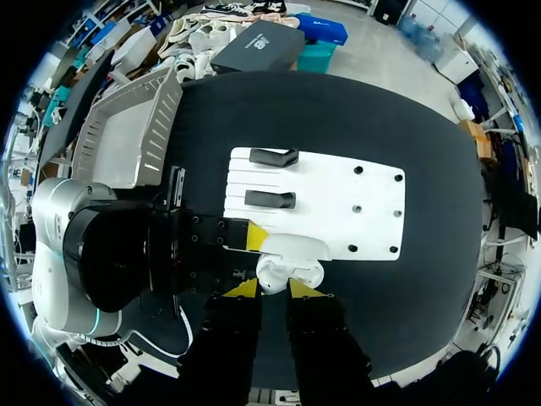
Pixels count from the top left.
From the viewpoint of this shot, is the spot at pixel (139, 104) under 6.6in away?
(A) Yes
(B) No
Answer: B
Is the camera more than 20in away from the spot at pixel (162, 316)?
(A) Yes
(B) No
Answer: B
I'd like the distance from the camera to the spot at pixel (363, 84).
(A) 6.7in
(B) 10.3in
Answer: B
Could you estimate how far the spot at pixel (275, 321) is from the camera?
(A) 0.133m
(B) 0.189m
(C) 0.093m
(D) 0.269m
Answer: D
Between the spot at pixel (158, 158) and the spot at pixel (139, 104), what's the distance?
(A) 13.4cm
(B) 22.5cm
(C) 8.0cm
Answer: B
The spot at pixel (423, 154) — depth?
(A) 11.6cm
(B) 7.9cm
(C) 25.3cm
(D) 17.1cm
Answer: C
